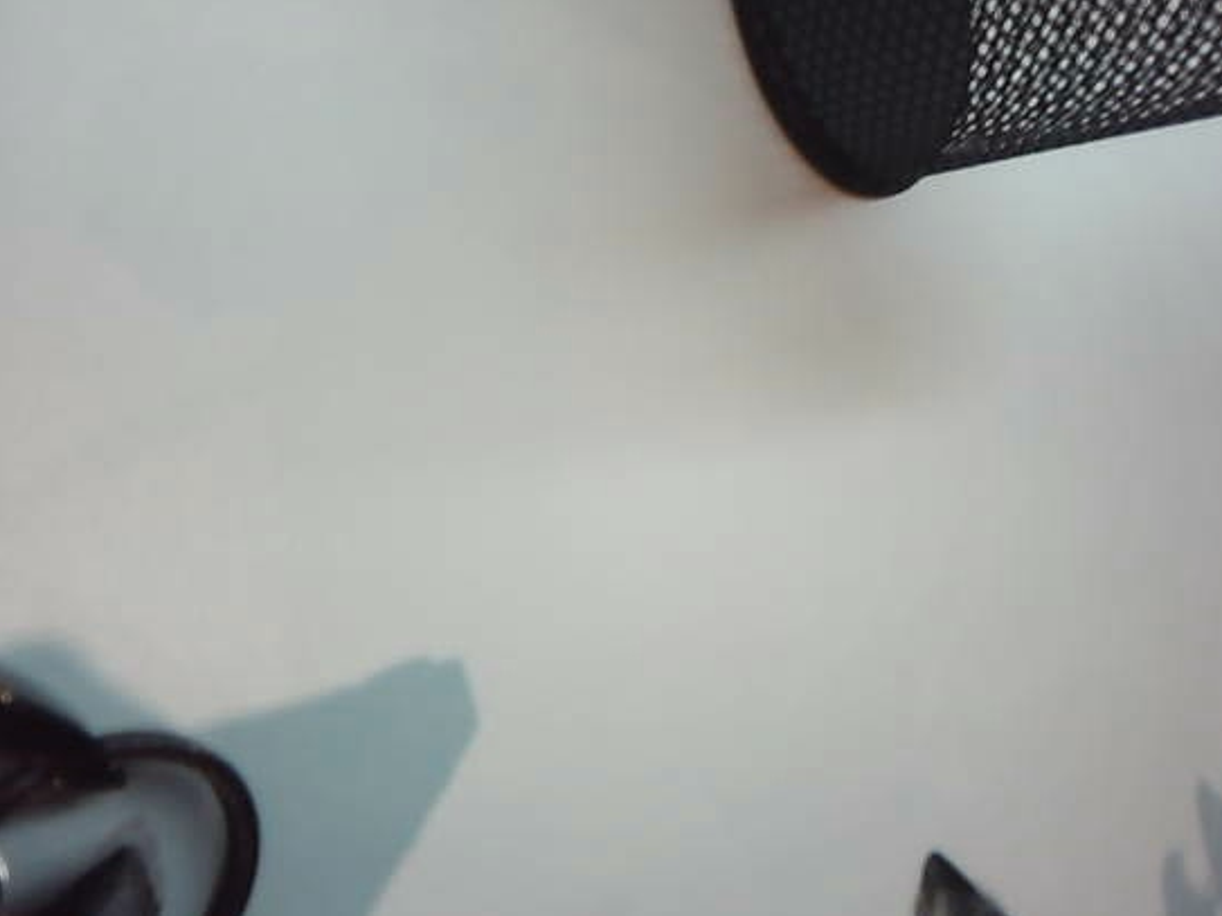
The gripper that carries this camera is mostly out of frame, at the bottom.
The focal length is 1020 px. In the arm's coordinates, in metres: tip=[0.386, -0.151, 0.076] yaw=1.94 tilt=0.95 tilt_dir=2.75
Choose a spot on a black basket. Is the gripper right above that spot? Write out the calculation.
Black basket: pixel (910, 57)
Spot straight below the gripper: (306, 815)
Offset right in the picture ~ 0.109 m
Offset up in the picture ~ 0.136 m
Picture right, in the arm's axes = (cos(yaw), sin(yaw)) = (cos(1.94), sin(1.94)) = (-0.361, 0.933)
Picture up, in the arm's axes = (-sin(yaw), cos(yaw)) = (-0.933, -0.361)
Move = offset right * picture right + offset up * picture up = 0.109 * (-0.361, 0.933) + 0.136 * (-0.933, -0.361) = (-0.166, 0.053) m
Goal = tip + move = (0.386, -0.151) + (-0.166, 0.053) = (0.220, -0.098) m
Distance to move = sqrt((-0.166)**2 + 0.053**2) = 0.174 m
Lined up (within 0.02 m)? 0.174 >= 0.02, so no
